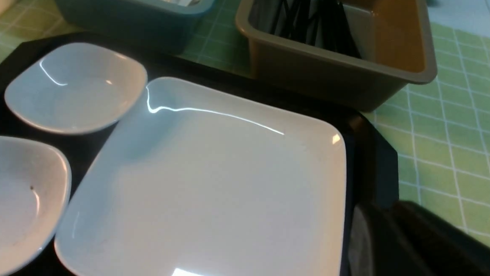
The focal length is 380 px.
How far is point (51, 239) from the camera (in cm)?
32.4
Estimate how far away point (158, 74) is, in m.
0.47
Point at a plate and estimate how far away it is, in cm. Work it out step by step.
Pixel: (209, 198)
Edges: (85, 176), (346, 176)
Size in pixels = 346 - 85 = 261 px
Actual size ≈ 25.8 cm
Distance from the camera = focal length · actual size / size in pixels = 380 · 25.8 / 261 = 37.6 cm
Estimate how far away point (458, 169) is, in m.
0.45
